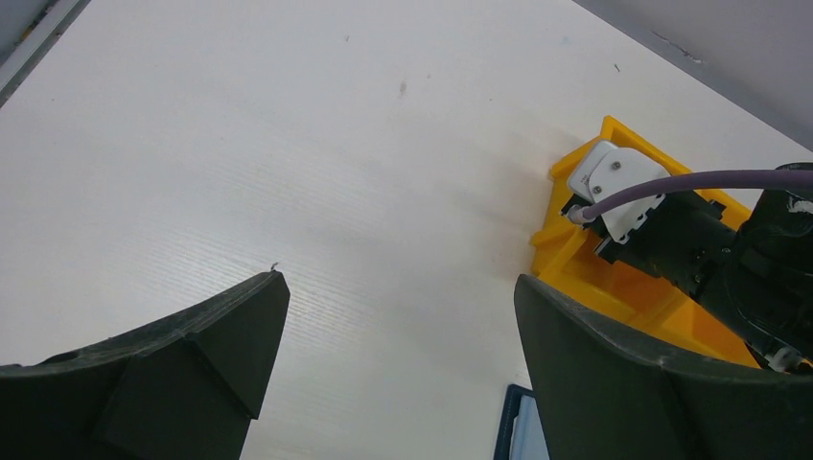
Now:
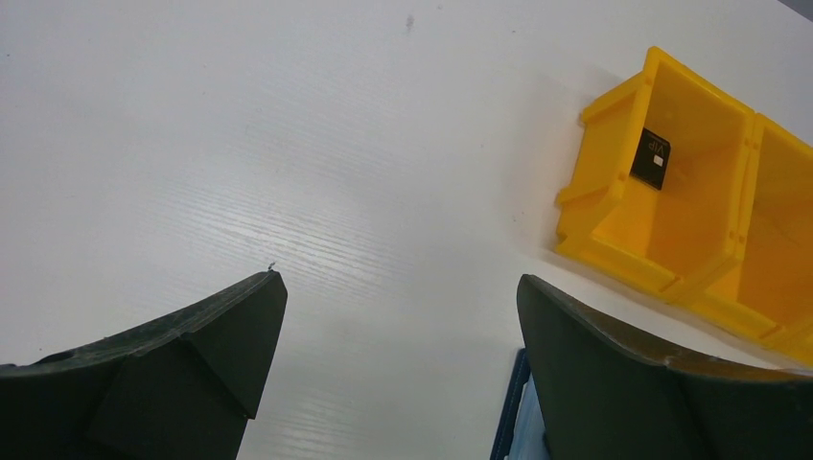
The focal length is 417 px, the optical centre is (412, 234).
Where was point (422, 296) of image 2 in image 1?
[411, 327]
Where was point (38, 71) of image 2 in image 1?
[75, 114]
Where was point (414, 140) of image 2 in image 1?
[405, 187]
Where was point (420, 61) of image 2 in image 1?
[411, 120]
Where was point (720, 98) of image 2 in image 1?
[664, 159]
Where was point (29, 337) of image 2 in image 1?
[40, 356]
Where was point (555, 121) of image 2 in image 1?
[527, 175]
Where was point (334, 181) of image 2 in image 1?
[334, 220]
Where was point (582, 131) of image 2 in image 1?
[552, 184]
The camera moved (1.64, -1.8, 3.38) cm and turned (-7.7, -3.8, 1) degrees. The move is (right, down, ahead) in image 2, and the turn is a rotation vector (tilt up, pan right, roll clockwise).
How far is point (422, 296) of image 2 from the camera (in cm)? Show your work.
In image 1: (411, 327)
Lens distortion: small
With the camera's turn undone = (411, 327) rotated by (7.7, 3.8, -1) degrees = (440, 269)
Shift in y = 269 - 296 = -27 px
Pixels from centre = 269 - 234 = 35 px
Depth = (focal length * move down - pixels from centre * move ahead) / shift = (417 * (-1.8) - 35 * 3.38) / (-27) = (-750.6 - 118.3) / (-27) = -868.9 / (-27) = 32.2 cm
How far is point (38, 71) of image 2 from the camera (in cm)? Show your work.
In image 1: (75, 114)
Lens distortion: small
With the camera's turn undone = (75, 114) rotated by (7.7, 3.8, -1) degrees = (102, 64)
Shift in x = 102 - 38 = 64 px
Pixels from centre = 102 - 412 = -310 px
Depth = (focal length * move right - pixels from centre * move ahead) / shift = (417 * 1.64 - (-310) * 3.38) / 64 = (683.88 - (-1047.8)) / 64 = 1731.68 / 64 = 27.1 cm
